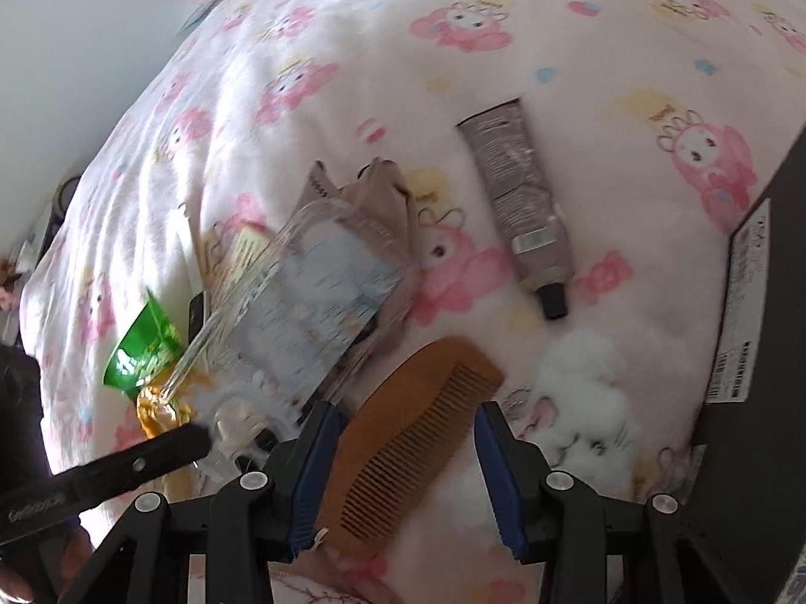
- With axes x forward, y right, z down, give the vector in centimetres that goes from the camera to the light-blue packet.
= (16.4, -4.0, -0.4)
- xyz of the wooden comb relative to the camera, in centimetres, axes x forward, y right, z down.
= (16.6, 0.0, 6.0)
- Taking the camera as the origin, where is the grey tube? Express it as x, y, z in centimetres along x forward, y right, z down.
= (18.3, 6.2, -5.8)
